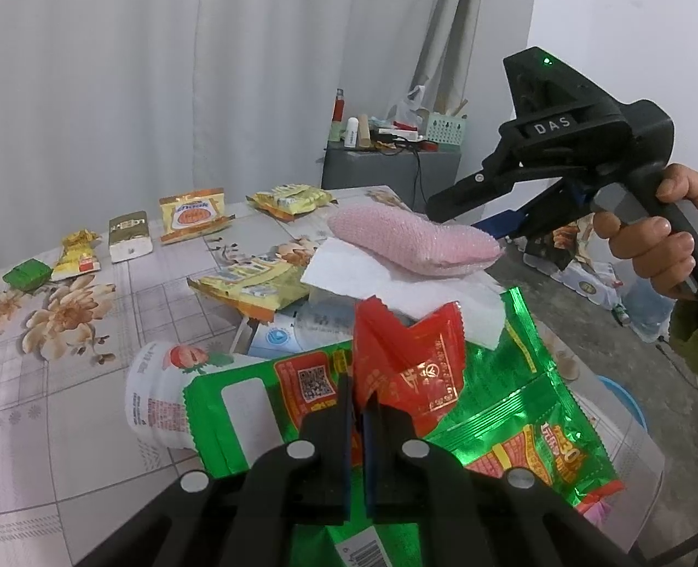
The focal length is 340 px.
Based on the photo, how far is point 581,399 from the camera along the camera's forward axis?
0.24 m

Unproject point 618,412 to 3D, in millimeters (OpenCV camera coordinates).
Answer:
(260, 120, 229)

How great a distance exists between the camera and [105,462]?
0.527ft

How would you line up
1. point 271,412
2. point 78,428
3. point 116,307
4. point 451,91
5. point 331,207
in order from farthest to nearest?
point 451,91 > point 331,207 > point 116,307 > point 78,428 > point 271,412

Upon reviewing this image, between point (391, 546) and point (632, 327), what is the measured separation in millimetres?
1693

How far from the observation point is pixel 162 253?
1.196 ft

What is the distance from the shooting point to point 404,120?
4.297 ft

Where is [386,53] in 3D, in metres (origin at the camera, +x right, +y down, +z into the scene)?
(0.149, -0.944, 1.142)

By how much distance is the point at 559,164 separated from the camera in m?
0.16

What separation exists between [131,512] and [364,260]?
22.1 centimetres

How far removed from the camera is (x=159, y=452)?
0.584ft

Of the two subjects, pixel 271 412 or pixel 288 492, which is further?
pixel 271 412

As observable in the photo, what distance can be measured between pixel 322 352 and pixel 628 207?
202mm

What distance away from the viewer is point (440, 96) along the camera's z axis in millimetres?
1352

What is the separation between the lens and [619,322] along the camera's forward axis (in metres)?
1.18

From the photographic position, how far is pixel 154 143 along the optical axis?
79.8 centimetres

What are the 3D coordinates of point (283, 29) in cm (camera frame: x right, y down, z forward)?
(-19.4, -76.0, 78.1)

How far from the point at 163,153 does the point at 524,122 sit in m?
0.98

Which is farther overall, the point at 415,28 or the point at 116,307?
the point at 415,28

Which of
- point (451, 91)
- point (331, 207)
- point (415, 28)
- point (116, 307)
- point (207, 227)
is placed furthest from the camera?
point (451, 91)

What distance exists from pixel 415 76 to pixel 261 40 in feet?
2.65

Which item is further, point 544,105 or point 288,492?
point 544,105

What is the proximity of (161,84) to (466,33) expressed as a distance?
129.2 cm
